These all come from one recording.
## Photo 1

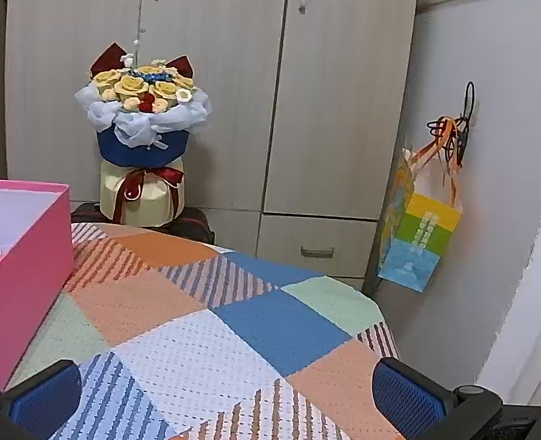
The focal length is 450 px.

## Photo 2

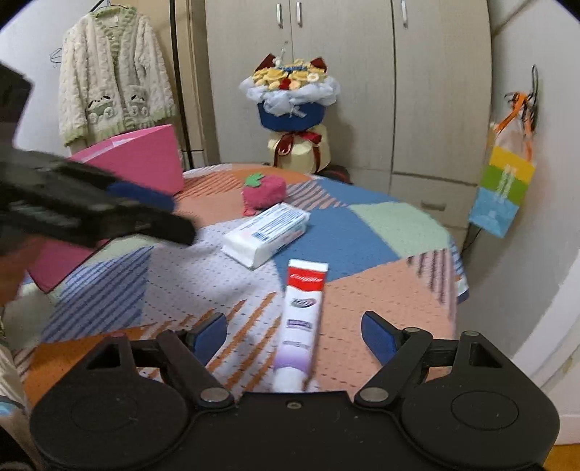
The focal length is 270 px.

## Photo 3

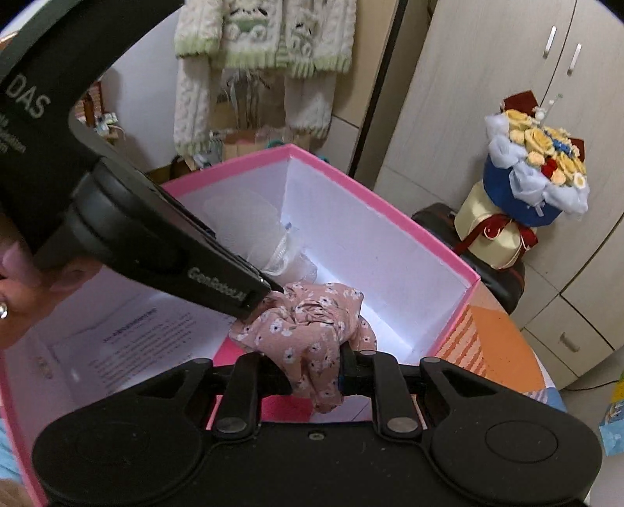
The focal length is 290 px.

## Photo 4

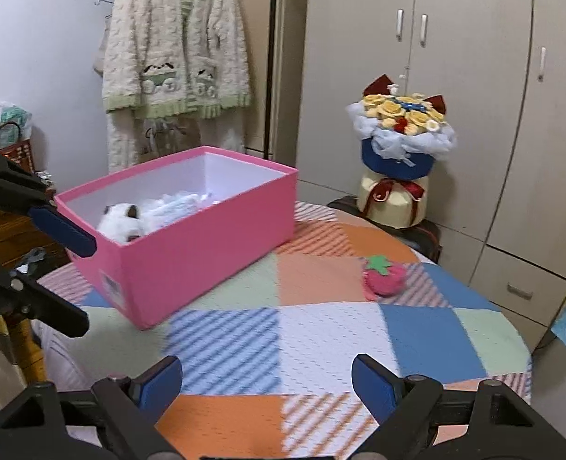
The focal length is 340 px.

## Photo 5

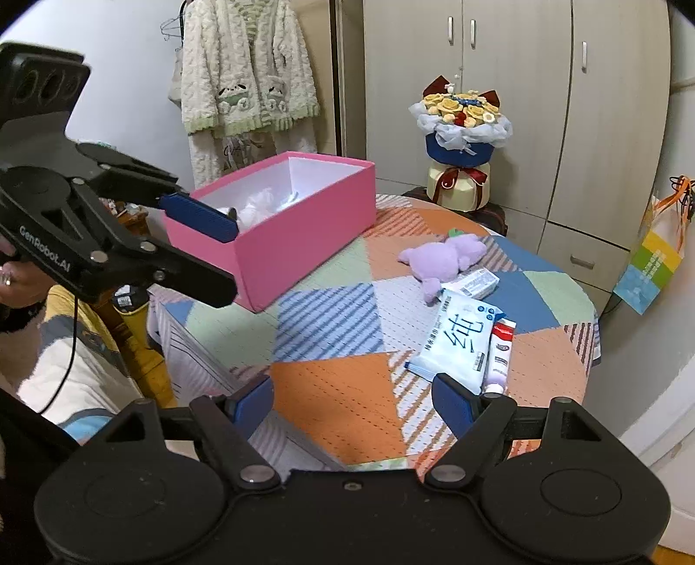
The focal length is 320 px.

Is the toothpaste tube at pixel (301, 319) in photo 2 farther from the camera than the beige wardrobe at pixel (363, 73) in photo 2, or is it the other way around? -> I'd go with the beige wardrobe.
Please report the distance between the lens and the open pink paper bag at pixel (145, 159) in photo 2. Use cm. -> Depth: 32.7cm.
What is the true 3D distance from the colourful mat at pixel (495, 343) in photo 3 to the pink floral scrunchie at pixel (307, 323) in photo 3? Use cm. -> That's roughly 30.7cm.
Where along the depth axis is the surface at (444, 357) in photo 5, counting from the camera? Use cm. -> Depth: 31.2cm.
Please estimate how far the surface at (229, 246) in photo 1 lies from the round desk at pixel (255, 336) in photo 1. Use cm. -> About 81.1cm.
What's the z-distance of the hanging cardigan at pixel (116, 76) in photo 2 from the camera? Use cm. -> I'd estimate 77.5cm.
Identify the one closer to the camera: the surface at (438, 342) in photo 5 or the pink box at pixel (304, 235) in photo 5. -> The surface at (438, 342) in photo 5 is closest.
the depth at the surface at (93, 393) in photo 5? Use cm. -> About 58.0cm.
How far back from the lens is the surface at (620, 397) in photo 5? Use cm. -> 61.0cm or so.
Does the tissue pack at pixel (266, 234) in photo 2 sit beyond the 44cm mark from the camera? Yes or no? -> no
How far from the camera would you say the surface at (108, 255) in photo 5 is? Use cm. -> The depth is 10.0cm.
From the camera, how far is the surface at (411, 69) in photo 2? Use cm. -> It's about 67.3cm away.
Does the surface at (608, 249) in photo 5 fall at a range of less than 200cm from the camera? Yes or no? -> yes
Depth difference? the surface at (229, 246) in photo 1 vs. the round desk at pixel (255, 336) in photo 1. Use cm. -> It's 80.3cm deeper.
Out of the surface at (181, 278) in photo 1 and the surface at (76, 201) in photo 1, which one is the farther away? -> The surface at (76, 201) in photo 1 is farther.
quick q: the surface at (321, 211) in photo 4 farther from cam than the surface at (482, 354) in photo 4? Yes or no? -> yes
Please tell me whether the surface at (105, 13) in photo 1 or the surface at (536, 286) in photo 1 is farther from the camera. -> The more distant is the surface at (105, 13) in photo 1.
